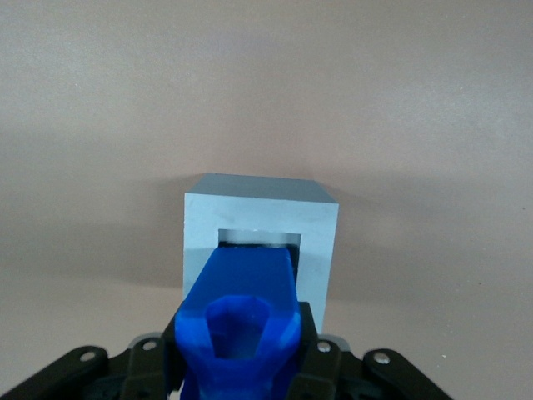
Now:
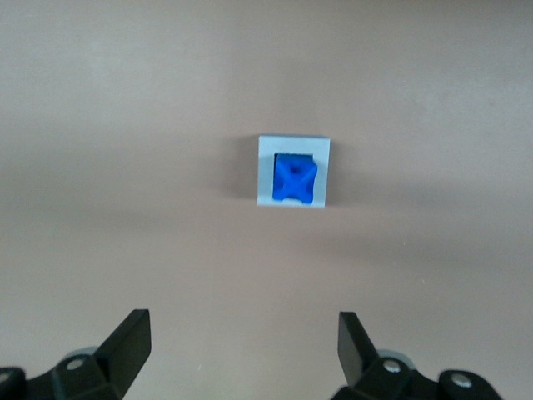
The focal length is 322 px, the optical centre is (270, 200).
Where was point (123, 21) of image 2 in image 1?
out of view
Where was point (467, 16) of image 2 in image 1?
out of view
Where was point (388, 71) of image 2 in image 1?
[436, 68]
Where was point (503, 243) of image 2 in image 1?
out of view
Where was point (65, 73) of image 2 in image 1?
out of view
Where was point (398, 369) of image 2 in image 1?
on the gripper
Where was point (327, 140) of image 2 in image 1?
[333, 204]
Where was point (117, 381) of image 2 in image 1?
on the gripper
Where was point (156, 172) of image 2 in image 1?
[2, 240]
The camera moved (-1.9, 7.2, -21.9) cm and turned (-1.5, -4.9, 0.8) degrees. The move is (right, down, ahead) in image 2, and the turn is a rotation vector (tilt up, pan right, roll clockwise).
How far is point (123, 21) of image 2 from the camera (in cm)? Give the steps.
Match in image 1: out of view, so can't triangulate
Depth ≈ 44.8 cm
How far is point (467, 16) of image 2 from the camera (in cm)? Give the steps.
Match in image 1: out of view, so can't triangulate
Depth ≈ 43.2 cm
